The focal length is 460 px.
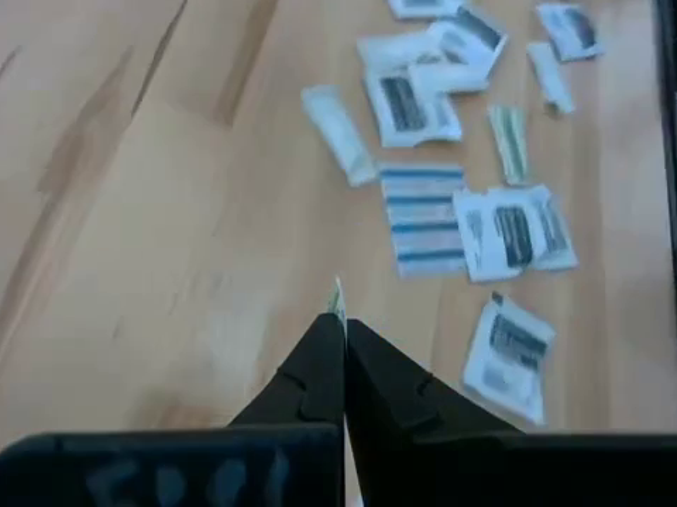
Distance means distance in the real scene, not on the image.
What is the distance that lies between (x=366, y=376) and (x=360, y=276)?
15.1 centimetres

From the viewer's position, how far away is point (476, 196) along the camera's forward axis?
0.276 metres

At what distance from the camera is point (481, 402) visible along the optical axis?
0.777 feet

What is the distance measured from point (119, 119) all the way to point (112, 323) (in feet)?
0.305

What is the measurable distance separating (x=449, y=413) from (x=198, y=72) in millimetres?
214

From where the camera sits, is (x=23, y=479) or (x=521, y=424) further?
(x=521, y=424)

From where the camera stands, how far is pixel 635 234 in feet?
1.078

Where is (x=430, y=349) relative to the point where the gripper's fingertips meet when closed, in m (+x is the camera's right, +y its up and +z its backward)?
(0.044, -0.029, -0.125)

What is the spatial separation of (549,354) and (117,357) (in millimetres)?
226

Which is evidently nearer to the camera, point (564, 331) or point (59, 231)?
point (59, 231)

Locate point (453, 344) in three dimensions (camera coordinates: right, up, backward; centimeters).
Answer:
(5.9, -4.7, -24.1)

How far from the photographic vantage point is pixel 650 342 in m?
0.303

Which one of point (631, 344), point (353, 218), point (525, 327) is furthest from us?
point (631, 344)

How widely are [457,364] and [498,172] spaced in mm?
124

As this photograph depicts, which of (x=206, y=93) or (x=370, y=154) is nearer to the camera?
(x=206, y=93)

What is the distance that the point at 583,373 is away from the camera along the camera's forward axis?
0.892 feet

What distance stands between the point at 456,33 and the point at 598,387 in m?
0.240

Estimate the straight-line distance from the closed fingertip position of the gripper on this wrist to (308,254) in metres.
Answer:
0.114

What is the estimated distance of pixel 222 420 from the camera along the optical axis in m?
0.183

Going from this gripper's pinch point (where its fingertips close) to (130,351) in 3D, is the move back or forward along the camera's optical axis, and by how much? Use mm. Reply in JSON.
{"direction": "forward", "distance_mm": 66}

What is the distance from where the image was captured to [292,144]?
235 mm

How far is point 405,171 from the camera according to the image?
26.0cm

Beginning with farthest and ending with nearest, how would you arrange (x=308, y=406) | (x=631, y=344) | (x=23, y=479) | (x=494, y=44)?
(x=494, y=44), (x=631, y=344), (x=308, y=406), (x=23, y=479)

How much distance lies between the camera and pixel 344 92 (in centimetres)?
25.9

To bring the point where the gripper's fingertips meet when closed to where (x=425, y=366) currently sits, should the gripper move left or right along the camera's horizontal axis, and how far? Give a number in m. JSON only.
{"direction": "right", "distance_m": 0.041}

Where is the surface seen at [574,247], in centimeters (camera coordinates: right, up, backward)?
(14.9, 0.4, -29.9)

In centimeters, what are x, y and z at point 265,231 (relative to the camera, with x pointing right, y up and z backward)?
(-3.5, 1.0, -21.5)
